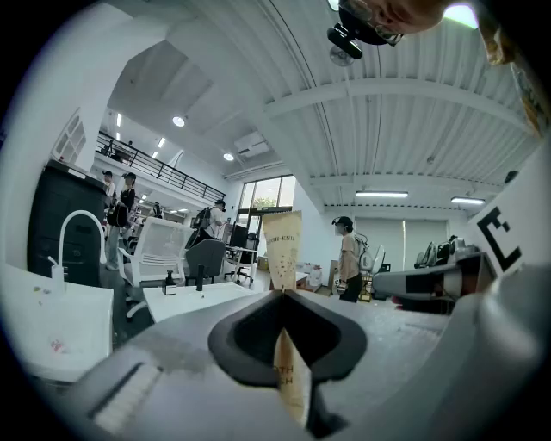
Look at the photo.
> Estimate depth: the surface at [218, 208]. [meters] Tell me briefly.
2.55 m.
> Estimate depth: the surface at [269, 165]. [meters] Tell me briefly.
5.71 m.
> Estimate depth: the surface at [290, 181]. [meters] Tell me briefly.
5.86 m.
> Estimate depth: the surface at [173, 162]. [meters] Tell me briefly.
4.74 m.
> Estimate depth: the surface at [337, 214]. [meters] Tell me briefly.
4.26 m.
